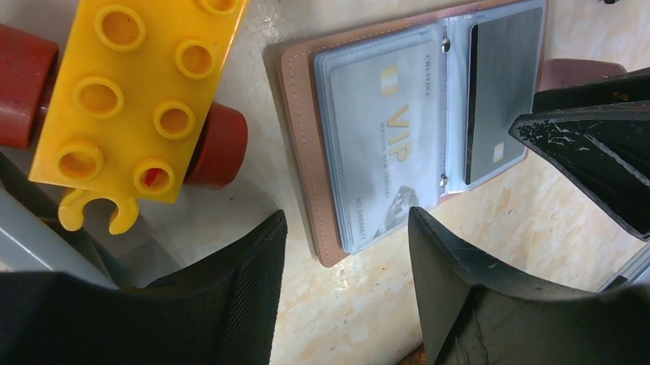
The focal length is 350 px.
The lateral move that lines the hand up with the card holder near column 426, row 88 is 0.034m right.
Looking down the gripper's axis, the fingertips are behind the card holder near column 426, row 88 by 0.047m.
